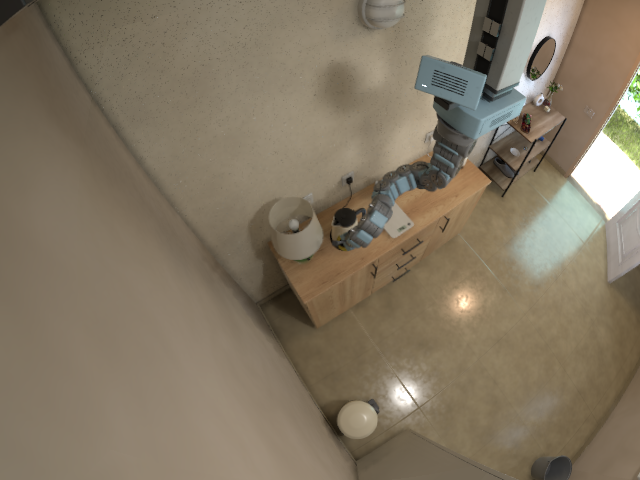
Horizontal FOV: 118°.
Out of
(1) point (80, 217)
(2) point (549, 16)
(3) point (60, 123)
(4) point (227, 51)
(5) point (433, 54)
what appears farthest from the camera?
(2) point (549, 16)

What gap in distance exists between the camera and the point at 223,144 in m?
1.12

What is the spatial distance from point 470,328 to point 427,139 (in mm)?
1489

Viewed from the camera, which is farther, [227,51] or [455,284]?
[455,284]

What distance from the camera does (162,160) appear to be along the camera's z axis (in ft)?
3.31

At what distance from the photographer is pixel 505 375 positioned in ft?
6.51

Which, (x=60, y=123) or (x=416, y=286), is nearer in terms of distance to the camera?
(x=60, y=123)

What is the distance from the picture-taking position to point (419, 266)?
250.1cm

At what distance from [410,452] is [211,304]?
1293 mm

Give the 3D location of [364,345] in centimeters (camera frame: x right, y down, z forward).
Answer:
(33.7, 79.9, 223.8)

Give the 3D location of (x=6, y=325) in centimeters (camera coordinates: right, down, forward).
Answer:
(-27.2, 7.4, 16.2)

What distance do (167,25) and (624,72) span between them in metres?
3.41

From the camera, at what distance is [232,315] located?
1.24m

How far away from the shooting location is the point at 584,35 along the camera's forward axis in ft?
5.50

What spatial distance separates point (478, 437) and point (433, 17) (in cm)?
268.7

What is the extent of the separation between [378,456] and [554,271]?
2.25 m

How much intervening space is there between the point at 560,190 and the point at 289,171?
3.15 metres

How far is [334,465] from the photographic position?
45.07 inches

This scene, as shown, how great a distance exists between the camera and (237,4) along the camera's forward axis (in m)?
0.72

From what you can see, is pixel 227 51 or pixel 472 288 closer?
pixel 227 51

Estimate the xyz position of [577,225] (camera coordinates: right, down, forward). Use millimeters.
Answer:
(2765, -156, 2521)

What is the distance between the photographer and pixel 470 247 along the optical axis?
8.321 feet

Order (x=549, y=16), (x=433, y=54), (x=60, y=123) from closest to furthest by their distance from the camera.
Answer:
(x=60, y=123) < (x=433, y=54) < (x=549, y=16)
